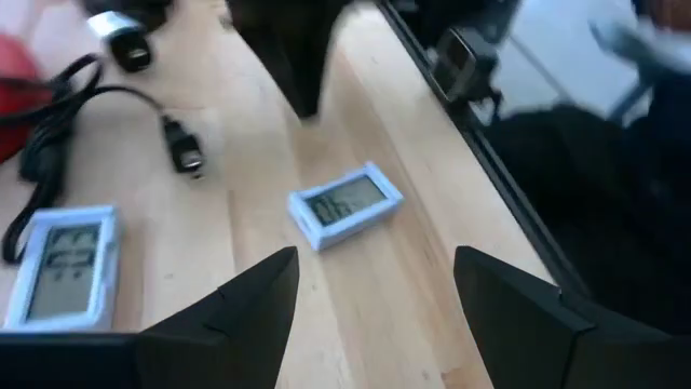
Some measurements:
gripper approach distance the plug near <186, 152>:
0.105m.
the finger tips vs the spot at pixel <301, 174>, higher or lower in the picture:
Lower.
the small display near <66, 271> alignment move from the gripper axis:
Left 0.137m and down 0.029m.
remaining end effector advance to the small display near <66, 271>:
0.037m.
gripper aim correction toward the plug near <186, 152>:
Left 0.106m and up 0.010m.
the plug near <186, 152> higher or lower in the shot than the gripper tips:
Higher.
